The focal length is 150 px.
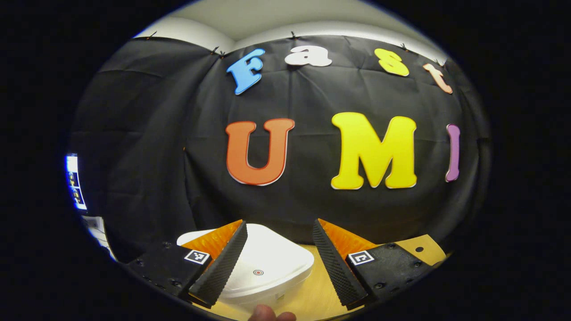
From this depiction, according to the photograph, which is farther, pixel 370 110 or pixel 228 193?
pixel 228 193

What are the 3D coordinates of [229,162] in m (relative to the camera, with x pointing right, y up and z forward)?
(-0.238, 0.011, 0.578)

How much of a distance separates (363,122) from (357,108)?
7.0cm

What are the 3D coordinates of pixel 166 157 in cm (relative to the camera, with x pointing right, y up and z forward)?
(-60.2, 4.4, 53.6)

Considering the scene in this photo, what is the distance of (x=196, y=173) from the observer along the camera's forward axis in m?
0.624

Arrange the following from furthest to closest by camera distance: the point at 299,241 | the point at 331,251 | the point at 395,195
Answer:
the point at 299,241, the point at 395,195, the point at 331,251

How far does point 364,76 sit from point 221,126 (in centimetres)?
70.1

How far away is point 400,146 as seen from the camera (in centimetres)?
38.9

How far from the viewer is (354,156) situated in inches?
17.47

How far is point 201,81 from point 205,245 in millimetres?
973

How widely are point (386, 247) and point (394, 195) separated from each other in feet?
1.556

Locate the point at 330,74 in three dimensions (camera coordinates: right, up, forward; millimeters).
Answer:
(195, 439, 476)

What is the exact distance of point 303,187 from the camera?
495 millimetres

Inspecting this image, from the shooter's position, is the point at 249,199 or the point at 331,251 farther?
the point at 249,199

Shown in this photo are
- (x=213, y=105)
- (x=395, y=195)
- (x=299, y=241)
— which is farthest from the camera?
(x=213, y=105)

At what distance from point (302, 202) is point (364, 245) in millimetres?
425

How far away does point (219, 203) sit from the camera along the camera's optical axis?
1.976ft

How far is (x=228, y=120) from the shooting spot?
1.965 feet

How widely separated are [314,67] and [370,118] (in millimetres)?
362

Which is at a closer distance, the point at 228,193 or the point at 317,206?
the point at 317,206

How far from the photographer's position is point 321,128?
1.572 ft

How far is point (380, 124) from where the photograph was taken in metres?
0.418

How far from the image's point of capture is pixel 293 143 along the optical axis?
0.506 m
